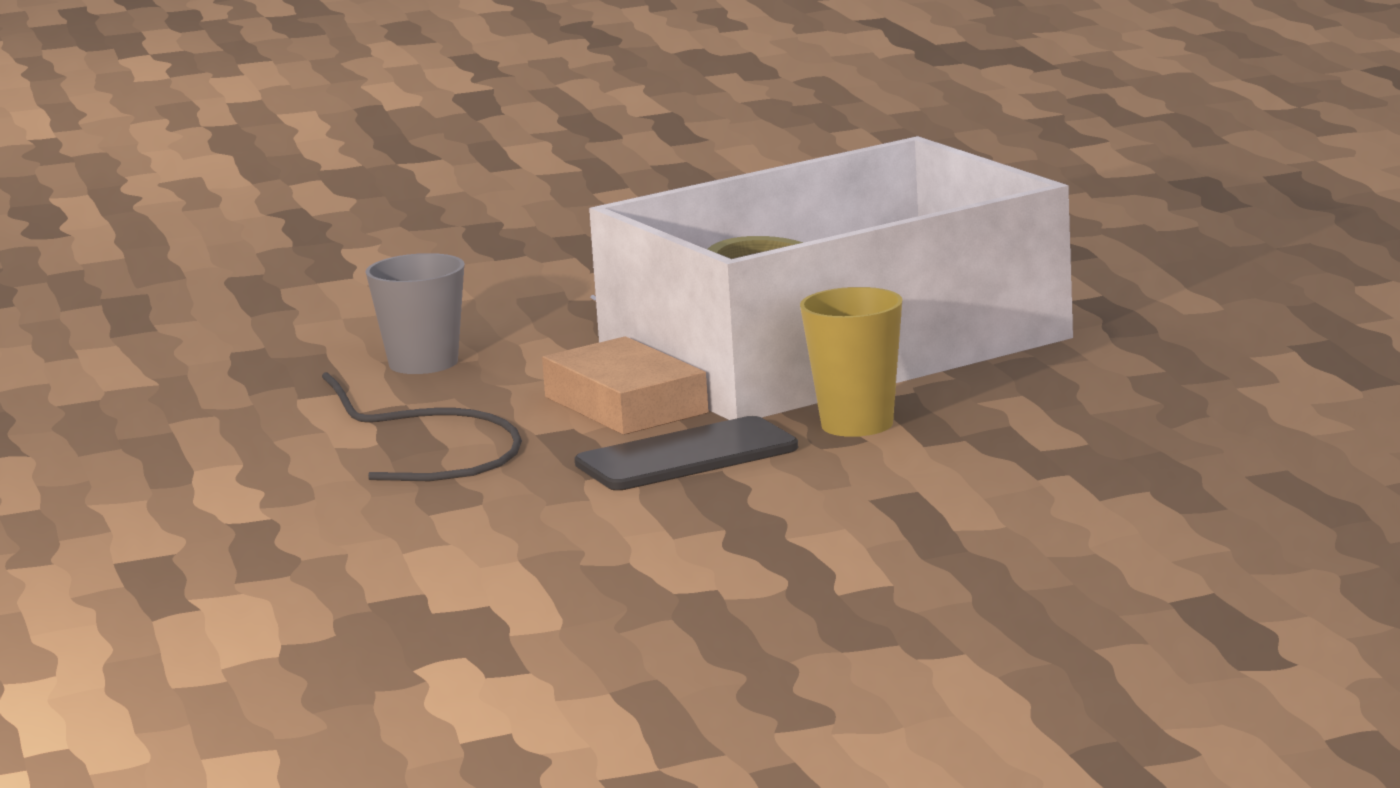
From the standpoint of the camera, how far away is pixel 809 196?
113.40 inches

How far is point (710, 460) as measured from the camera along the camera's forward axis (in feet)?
8.422

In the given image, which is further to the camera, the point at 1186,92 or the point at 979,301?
the point at 1186,92

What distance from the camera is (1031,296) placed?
277.4 cm

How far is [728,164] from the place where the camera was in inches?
131.87

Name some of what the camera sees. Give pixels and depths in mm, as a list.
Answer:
- cup (853, 357): 2593 mm

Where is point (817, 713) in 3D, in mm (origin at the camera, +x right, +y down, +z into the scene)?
(69, 187, 2159)

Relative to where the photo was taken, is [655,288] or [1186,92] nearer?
[655,288]

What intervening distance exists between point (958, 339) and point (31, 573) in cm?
71.8

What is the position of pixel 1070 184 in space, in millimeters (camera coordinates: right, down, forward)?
(323, -182, 3215)

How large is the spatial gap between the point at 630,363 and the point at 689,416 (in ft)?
0.209

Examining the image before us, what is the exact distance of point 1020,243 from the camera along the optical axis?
9.042ft

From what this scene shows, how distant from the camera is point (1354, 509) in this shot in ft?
7.945

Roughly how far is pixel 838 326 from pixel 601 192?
28.98 inches

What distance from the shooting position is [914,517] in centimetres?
245.8

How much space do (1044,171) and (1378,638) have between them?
1106 mm

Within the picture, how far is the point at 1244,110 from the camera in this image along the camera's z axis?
342.0 centimetres
